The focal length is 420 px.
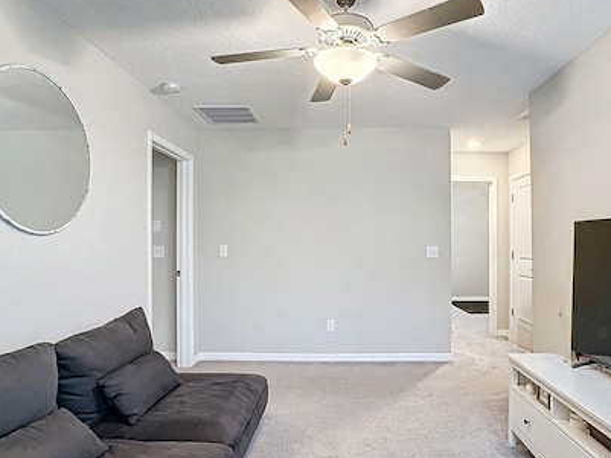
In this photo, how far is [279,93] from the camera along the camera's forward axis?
138 inches

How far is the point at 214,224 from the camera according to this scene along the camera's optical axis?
4.69 meters

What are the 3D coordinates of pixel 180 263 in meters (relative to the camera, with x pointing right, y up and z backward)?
(-1.27, -0.37, -4.49)

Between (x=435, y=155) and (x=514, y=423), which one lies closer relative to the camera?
(x=514, y=423)

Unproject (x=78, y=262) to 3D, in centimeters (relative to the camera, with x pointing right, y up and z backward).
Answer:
(-130, -20, -255)

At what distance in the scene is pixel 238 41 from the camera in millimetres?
2626

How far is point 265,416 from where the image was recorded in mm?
3057

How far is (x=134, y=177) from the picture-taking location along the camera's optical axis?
323 centimetres

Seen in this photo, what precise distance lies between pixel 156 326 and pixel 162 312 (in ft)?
0.53

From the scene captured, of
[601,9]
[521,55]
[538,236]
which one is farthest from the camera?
[538,236]

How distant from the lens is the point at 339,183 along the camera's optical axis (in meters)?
4.57

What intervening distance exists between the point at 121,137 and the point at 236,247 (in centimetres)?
186

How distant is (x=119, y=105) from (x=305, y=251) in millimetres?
2263

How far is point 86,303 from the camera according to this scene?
8.58ft

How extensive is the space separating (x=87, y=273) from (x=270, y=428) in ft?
5.03

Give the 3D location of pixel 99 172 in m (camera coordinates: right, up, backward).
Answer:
(-1.28, 0.35, -2.80)

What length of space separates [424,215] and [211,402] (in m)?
2.98

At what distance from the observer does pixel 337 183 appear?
4.57 metres

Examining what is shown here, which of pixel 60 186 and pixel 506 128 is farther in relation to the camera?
pixel 506 128

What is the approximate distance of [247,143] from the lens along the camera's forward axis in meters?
4.67

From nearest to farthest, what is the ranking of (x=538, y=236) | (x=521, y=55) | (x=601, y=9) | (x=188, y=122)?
1. (x=601, y=9)
2. (x=521, y=55)
3. (x=538, y=236)
4. (x=188, y=122)

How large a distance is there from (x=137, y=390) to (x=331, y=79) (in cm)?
186

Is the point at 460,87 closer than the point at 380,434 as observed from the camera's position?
No
